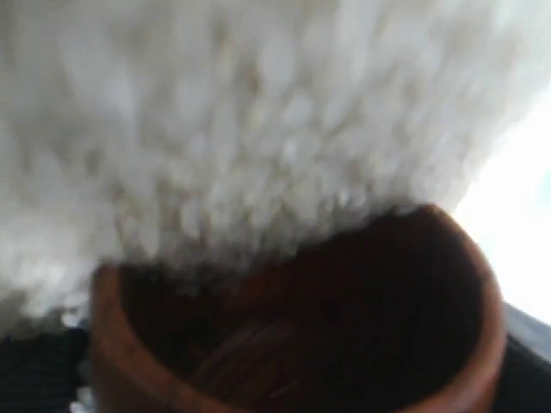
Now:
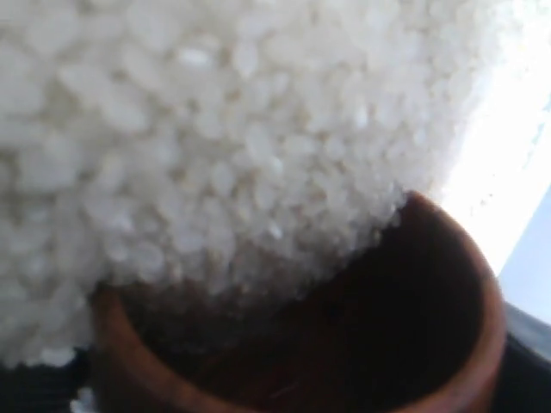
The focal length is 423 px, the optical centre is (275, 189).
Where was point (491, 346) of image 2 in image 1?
on the gripper
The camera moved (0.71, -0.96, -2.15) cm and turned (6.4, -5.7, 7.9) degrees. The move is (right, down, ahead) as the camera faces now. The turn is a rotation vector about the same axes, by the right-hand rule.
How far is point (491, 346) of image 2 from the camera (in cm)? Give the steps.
Match in image 1: it moves with the camera, so can't triangulate
Depth by eye ≈ 7.0 cm
